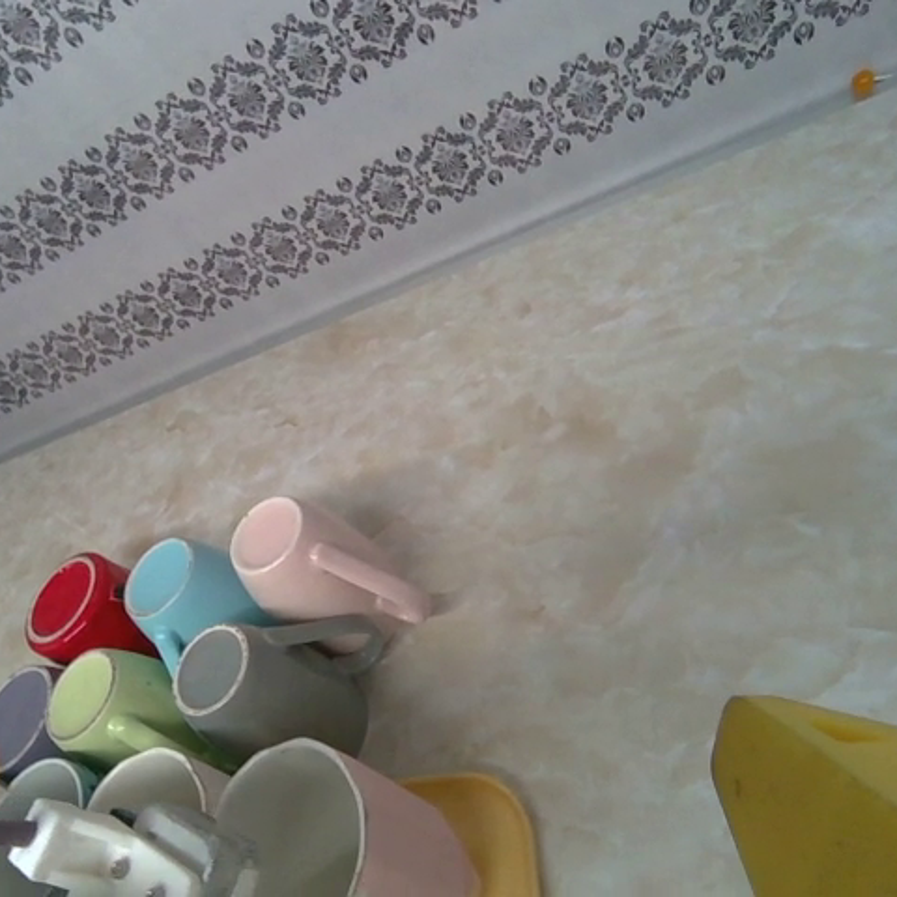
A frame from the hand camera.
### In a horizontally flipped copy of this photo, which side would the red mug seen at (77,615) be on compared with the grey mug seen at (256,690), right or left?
right

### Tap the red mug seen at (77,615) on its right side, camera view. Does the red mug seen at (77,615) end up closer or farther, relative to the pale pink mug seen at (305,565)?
farther

